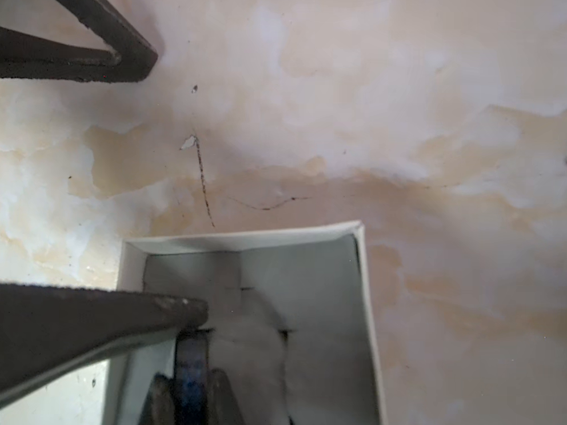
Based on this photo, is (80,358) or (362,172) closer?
(80,358)

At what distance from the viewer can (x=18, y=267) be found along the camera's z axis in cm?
15.3

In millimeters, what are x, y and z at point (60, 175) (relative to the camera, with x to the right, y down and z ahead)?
(-100, -15, 153)

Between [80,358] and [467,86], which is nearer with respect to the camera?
[80,358]

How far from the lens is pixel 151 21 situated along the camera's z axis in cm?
15.3

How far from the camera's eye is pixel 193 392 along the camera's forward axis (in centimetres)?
8.9

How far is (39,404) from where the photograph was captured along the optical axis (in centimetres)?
15.0

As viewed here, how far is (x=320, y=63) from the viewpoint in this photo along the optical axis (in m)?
0.148

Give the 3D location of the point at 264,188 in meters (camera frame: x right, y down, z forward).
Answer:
(-0.008, -0.009, 0.148)

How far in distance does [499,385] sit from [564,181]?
0.203ft

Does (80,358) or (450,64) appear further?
(450,64)

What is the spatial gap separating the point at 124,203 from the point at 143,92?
0.045 m

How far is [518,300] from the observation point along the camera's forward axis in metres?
0.142

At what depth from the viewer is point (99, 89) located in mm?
154

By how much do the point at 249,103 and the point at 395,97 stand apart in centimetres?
5.2

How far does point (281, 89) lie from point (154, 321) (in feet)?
0.317

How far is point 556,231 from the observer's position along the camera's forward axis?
0.142 meters
